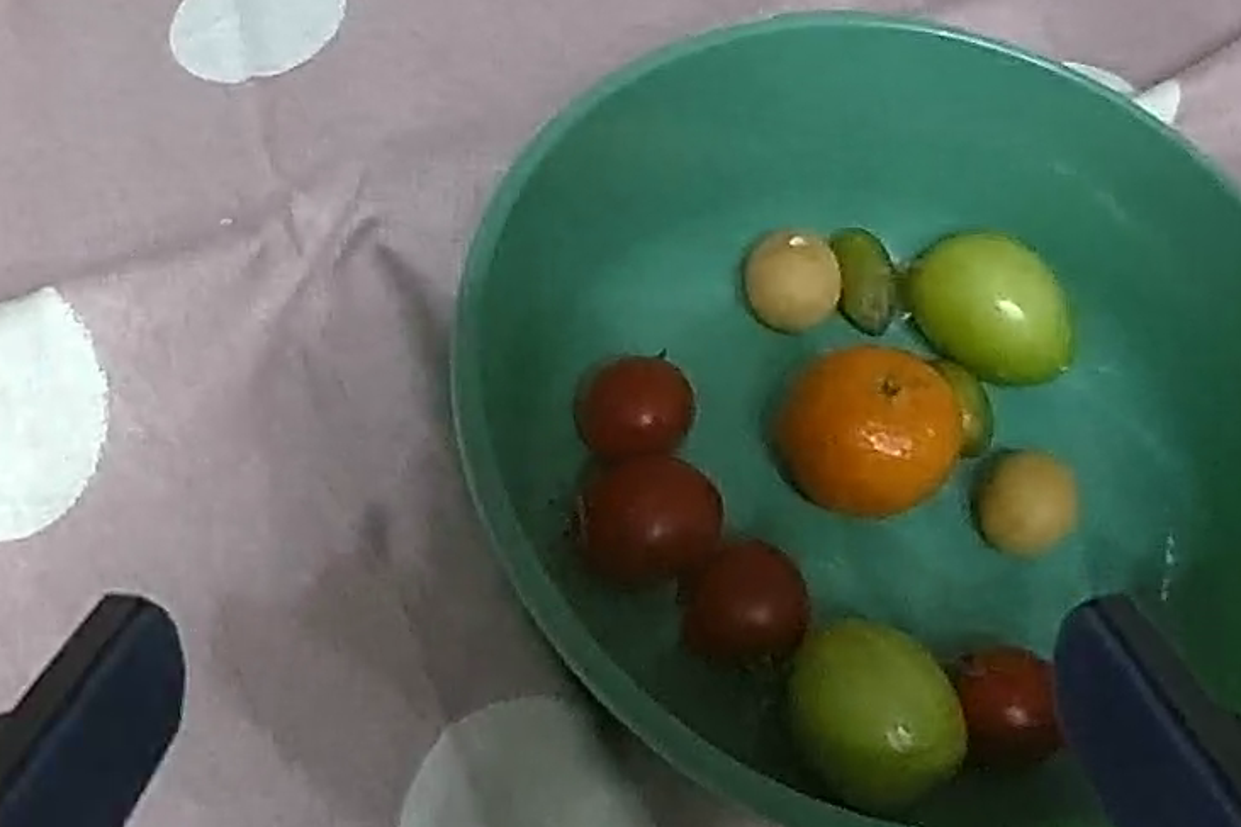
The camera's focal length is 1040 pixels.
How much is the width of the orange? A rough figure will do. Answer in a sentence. I'd say 0.05 meters.
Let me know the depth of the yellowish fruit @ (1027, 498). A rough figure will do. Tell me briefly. 0.25 meters, roughly.
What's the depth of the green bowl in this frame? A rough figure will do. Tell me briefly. Depth: 0.25 meters.
